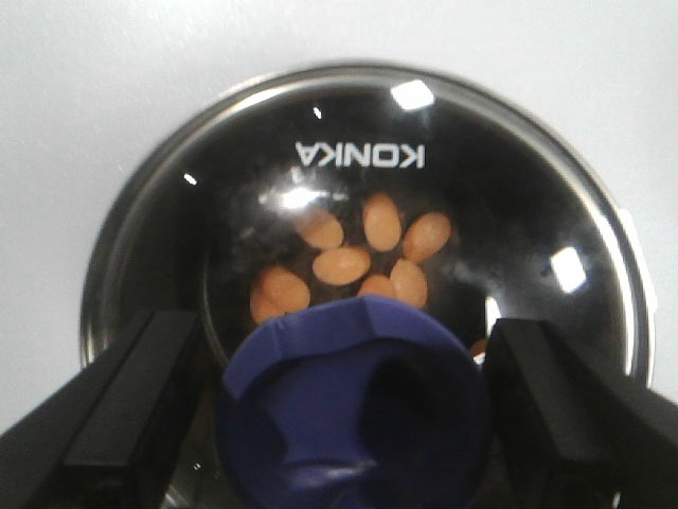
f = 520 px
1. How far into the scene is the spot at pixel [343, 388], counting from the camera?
10.1 centimetres.
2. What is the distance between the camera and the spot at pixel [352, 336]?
9.8 centimetres.
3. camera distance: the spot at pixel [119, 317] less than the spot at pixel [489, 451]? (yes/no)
No.
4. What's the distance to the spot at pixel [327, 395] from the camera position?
10.1 centimetres.
